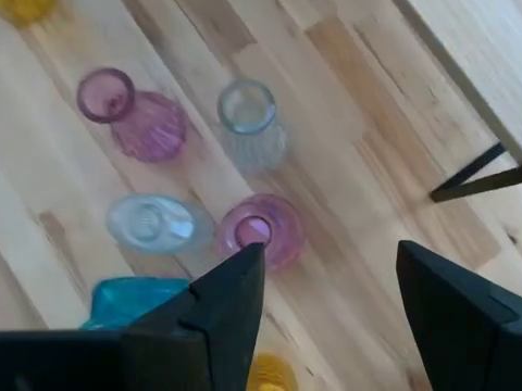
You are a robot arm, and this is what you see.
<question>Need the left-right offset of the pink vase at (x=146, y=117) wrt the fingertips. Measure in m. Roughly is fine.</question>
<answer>0.13 metres left</answer>
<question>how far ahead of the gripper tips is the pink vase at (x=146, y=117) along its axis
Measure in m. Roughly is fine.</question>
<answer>0.17 metres</answer>
